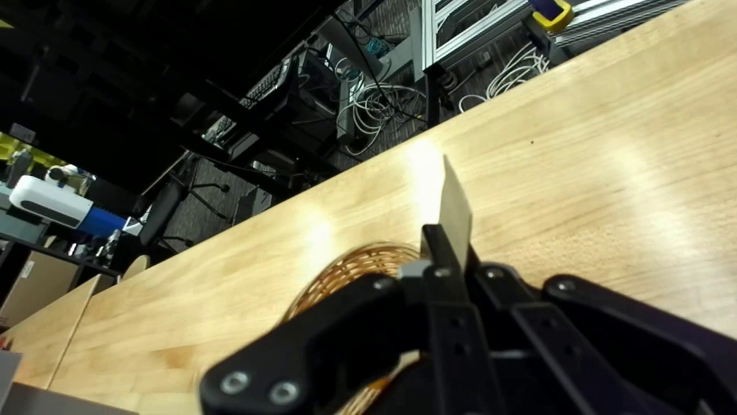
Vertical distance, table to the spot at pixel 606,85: 0.0 centimetres
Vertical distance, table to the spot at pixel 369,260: 4.8 centimetres
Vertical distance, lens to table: 22.2 centimetres
